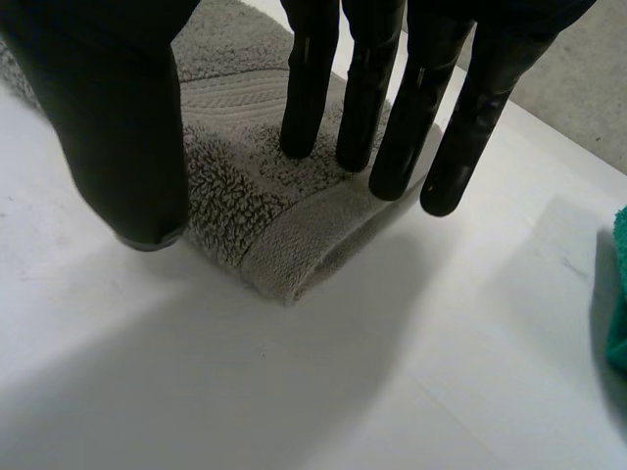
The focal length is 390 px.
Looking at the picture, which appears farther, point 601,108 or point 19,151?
point 601,108

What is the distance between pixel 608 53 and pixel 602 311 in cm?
43.7

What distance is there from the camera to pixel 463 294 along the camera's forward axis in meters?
0.167

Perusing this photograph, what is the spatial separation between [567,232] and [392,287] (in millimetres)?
185

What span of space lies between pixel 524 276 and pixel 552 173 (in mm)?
207

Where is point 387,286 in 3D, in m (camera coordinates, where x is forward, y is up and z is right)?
(0.150, -0.021, 0.030)

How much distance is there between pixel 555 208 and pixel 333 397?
0.865 feet

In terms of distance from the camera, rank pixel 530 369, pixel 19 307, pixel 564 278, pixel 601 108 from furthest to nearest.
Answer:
pixel 601 108, pixel 564 278, pixel 530 369, pixel 19 307

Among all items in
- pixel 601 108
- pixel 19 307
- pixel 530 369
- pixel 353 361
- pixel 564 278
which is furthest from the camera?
pixel 601 108

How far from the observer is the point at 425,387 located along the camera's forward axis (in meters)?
0.124

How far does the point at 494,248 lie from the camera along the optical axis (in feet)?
0.676

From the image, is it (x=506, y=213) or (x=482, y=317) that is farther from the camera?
(x=506, y=213)

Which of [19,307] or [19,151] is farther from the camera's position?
[19,151]

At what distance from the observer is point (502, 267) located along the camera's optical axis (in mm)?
195

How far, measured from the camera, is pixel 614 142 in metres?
0.501

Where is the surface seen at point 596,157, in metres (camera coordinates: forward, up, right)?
(0.516, 0.101, 0.387)

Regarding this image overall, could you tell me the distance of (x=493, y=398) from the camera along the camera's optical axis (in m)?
0.132

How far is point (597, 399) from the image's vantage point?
152 millimetres

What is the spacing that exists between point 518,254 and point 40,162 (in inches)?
8.91

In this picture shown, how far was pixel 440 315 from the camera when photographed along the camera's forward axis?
151mm

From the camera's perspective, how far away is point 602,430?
14.1 cm

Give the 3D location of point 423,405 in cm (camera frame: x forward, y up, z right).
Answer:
(11.9, -5.4, 3.5)

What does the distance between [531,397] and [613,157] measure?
51.5 centimetres
